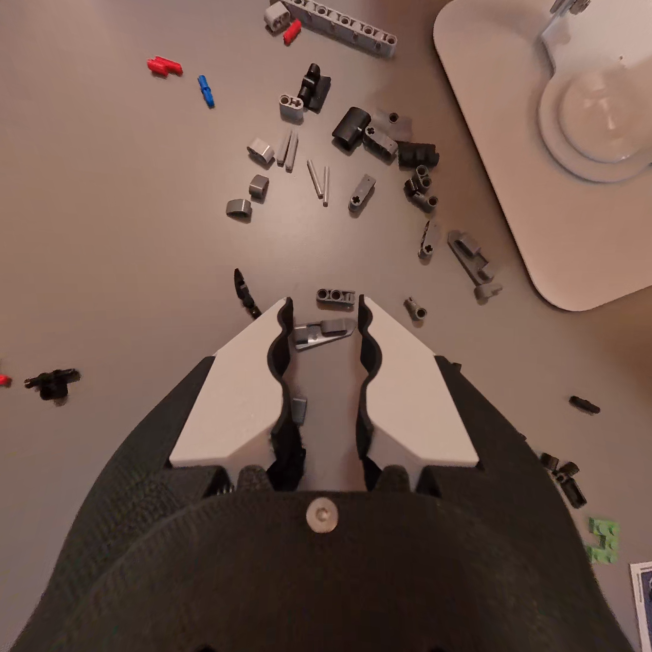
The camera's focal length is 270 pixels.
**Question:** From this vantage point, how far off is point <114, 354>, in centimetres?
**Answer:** Approximately 15.6 centimetres.

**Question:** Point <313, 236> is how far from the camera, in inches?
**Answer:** Approximately 6.7 inches.

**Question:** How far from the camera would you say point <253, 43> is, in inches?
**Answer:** Approximately 7.0 inches.

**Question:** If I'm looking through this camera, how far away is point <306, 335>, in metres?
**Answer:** Approximately 0.158 metres.

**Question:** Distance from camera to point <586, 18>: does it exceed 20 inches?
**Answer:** Nope.

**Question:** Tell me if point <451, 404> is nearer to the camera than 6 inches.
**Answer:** Yep.

